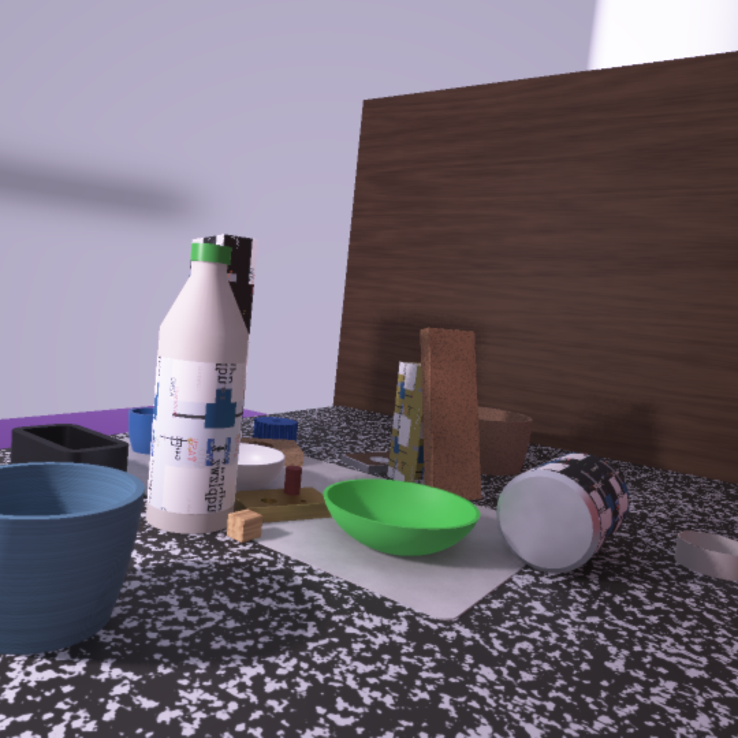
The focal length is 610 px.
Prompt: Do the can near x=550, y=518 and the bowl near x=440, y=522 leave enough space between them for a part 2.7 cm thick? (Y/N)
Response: N

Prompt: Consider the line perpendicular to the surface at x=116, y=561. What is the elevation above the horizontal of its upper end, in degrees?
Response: 10

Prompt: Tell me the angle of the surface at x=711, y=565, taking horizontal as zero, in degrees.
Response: 90

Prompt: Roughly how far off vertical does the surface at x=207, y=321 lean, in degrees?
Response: 26

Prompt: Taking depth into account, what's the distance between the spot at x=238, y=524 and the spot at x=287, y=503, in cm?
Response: 6.6

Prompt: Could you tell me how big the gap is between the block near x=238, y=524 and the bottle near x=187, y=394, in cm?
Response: 1.2

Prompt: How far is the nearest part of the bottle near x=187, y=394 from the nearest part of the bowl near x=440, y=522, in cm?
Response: 6.9

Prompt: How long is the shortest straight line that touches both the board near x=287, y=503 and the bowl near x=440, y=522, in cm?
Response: 1.3

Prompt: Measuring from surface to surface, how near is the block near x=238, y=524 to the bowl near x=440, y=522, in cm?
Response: 4.8

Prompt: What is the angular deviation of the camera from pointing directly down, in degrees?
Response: 85

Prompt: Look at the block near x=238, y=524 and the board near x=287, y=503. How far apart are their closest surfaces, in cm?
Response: 1.4

